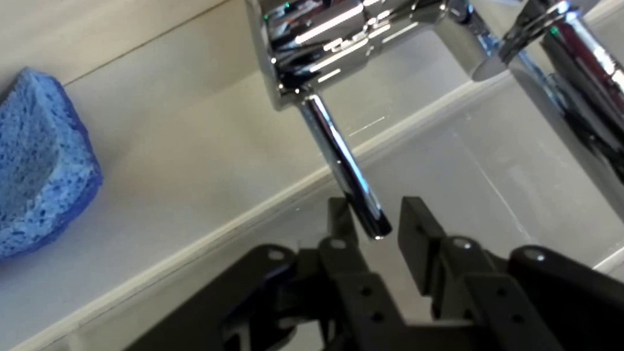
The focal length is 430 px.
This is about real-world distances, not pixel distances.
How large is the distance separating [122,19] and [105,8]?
0.010 metres

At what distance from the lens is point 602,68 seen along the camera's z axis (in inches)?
5.68

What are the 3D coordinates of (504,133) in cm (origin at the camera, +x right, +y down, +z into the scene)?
(9.5, -2.1, 21.4)

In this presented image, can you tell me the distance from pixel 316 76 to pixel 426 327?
92 millimetres

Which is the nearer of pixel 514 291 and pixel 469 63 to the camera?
pixel 514 291

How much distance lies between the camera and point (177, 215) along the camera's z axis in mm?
193

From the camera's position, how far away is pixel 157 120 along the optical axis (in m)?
0.202

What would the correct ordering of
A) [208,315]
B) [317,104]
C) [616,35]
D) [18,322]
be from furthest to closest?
[616,35], [18,322], [317,104], [208,315]

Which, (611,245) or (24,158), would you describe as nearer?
(24,158)

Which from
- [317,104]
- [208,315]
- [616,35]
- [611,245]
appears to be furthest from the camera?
[616,35]

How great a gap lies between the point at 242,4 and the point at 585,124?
0.531 feet

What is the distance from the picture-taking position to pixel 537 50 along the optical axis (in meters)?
0.152

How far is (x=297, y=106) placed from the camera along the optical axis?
0.521 feet

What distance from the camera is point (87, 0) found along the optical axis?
0.169 m

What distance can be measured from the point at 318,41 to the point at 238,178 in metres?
0.081

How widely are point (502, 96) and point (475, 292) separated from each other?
0.489 ft

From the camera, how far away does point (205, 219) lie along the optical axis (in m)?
0.194

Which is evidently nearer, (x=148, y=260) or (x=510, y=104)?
(x=148, y=260)

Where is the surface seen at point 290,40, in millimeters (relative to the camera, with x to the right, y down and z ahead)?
(-7, -44, 140)

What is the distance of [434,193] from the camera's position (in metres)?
0.206

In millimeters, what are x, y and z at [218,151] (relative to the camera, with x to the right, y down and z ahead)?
(-44, -11, 201)

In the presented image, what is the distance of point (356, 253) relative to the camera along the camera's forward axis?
12.2 centimetres

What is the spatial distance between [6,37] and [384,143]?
6.49 inches
